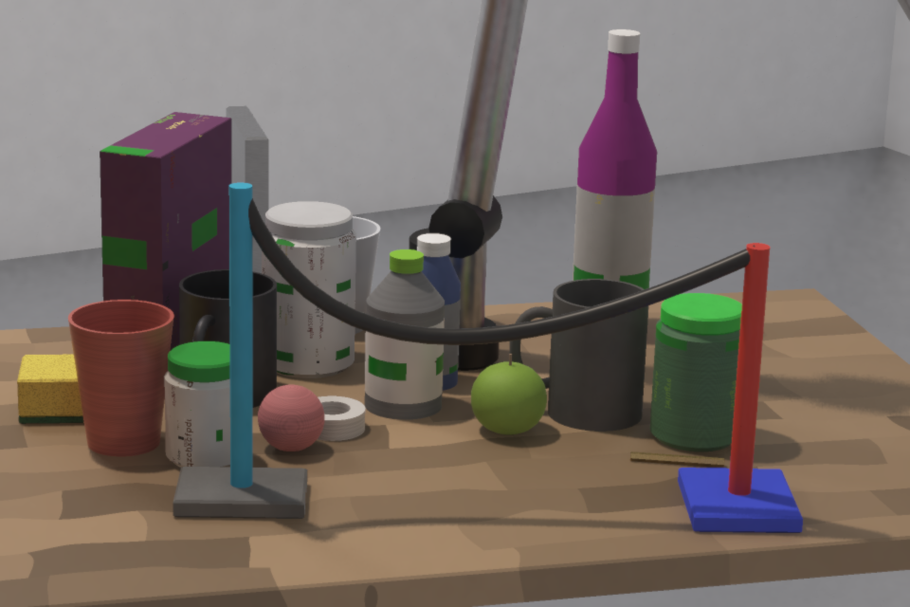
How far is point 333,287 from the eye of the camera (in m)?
1.991

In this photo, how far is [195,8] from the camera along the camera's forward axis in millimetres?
4792

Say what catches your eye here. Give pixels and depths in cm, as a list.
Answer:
- cup (121, 373): 179.6 cm
- box (165, 208): 195.4 cm

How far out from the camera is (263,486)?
1742mm

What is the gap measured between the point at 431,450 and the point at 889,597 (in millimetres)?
1611

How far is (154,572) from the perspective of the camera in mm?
1621

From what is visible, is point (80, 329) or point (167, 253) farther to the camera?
point (167, 253)

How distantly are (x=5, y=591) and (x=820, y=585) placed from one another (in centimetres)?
196.3

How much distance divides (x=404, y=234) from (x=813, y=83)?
1.355m

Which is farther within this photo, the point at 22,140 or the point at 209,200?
the point at 22,140

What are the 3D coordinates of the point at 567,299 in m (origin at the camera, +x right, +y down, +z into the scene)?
(0.101, -0.004, 1.949)

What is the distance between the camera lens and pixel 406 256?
190.8 cm

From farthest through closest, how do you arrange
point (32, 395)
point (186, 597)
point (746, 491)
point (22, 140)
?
point (22, 140), point (32, 395), point (746, 491), point (186, 597)

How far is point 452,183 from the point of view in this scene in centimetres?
201.3

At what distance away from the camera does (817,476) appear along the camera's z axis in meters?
1.832

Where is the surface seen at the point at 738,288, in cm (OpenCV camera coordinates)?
(61.4, -3.2, 469.9)

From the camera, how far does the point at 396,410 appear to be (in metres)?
1.924

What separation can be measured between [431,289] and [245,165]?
126.0 cm
